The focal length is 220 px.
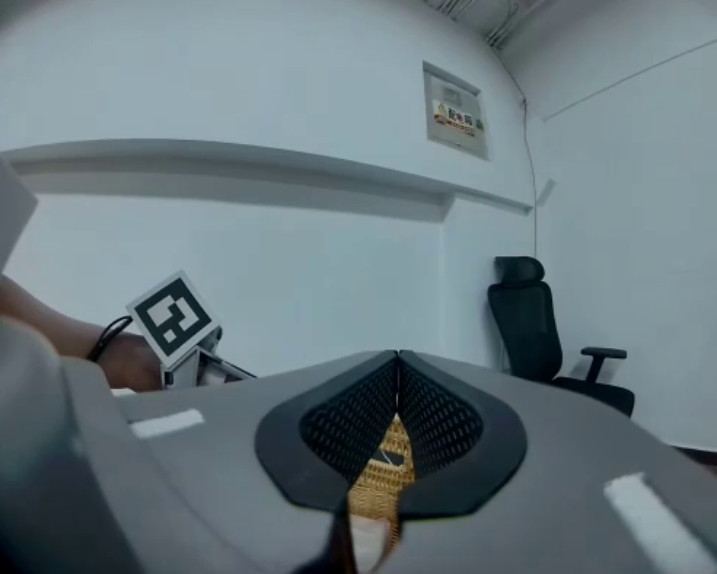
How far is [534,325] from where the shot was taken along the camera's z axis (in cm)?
88.4

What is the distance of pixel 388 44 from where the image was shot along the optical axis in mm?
683

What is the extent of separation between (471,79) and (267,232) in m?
1.459

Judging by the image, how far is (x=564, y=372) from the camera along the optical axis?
0.995m

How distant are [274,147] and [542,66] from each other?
1.877m

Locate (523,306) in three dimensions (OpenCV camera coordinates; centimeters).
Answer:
(80.4, 12.9, 90.4)

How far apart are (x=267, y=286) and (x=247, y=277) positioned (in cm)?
7.9

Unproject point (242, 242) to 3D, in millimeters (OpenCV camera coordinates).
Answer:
(-424, -147, 761)

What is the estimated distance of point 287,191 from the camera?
0.793 metres

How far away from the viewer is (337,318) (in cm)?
88.4

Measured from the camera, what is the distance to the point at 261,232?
0.779 m

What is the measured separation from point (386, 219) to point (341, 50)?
0.813 m

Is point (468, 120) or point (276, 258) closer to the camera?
point (276, 258)

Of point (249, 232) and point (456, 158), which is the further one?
point (456, 158)

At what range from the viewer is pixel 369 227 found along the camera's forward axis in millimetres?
902

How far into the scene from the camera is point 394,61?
2.311 ft

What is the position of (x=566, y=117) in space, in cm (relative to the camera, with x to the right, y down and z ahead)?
(127.2, -102.2, 71.6)

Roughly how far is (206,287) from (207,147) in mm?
478

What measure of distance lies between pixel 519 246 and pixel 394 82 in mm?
1140

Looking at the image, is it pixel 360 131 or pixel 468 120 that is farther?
pixel 468 120

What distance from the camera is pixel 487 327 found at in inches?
39.35
